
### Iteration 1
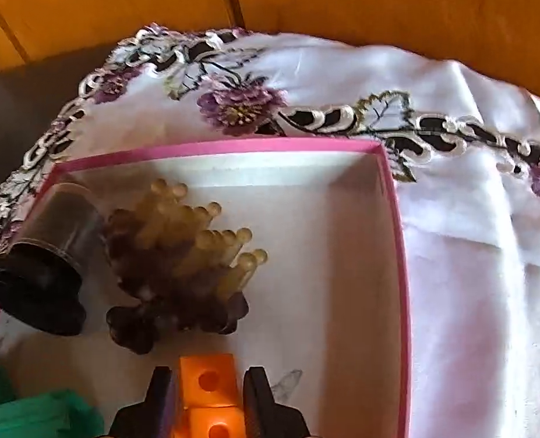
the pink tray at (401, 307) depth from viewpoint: 12 centimetres
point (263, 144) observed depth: 17 centimetres

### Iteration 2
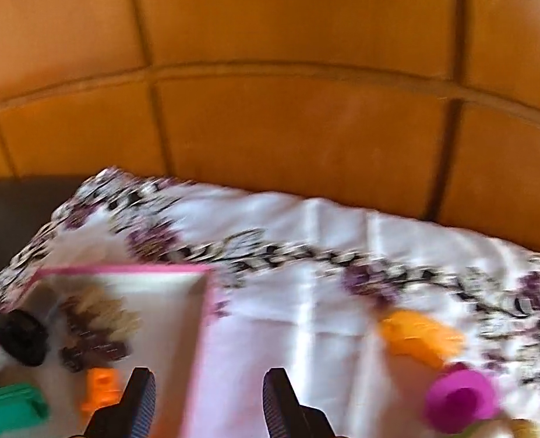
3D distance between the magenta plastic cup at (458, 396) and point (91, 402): 26 centimetres
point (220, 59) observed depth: 41 centimetres
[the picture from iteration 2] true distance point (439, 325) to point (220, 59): 38 centimetres
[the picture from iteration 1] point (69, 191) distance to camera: 16 centimetres
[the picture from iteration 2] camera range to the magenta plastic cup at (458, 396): 21 centimetres
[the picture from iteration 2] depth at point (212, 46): 41 centimetres
